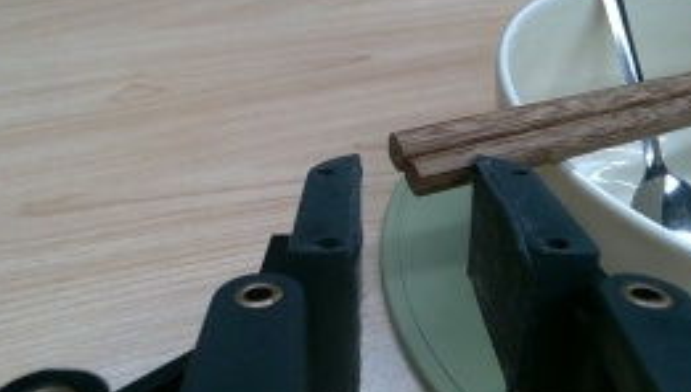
| depth to point x=379, y=337 | 16 cm. |
| depth to point x=295, y=38 | 27 cm. |
| depth to point x=467, y=303 | 17 cm. |
| depth to point x=371, y=260 | 18 cm. |
| depth to point x=168, y=210 | 19 cm. |
| depth to point x=689, y=30 | 18 cm. |
